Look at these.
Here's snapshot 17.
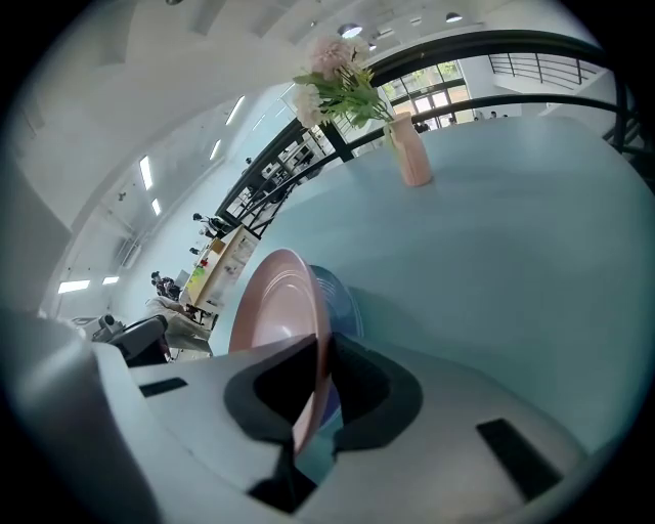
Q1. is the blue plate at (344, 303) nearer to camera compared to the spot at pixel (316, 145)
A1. Yes.

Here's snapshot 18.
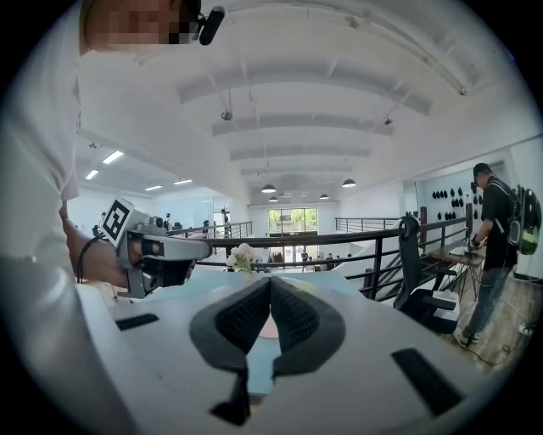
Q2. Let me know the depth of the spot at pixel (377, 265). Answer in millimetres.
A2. The depth is 984 millimetres.

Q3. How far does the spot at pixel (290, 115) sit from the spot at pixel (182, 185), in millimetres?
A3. Around 5233 millimetres.

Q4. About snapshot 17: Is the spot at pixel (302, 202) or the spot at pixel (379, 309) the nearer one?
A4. The spot at pixel (379, 309), I think.

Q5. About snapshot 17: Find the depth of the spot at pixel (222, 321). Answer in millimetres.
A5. The camera is 441 millimetres from the spot at pixel (222, 321).

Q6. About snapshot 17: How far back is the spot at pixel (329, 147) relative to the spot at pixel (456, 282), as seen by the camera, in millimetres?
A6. Roughly 3381 millimetres.

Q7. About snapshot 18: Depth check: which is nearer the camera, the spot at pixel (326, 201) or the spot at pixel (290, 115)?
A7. the spot at pixel (290, 115)

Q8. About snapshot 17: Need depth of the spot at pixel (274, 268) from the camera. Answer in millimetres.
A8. The spot at pixel (274, 268) sits about 194 millimetres away.

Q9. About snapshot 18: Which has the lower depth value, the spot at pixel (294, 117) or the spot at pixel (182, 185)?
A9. The spot at pixel (294, 117), I think.

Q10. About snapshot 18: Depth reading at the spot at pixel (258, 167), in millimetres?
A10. That's 5532 millimetres.

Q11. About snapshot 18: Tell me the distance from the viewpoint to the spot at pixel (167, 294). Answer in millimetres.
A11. I'd estimate 563 millimetres.

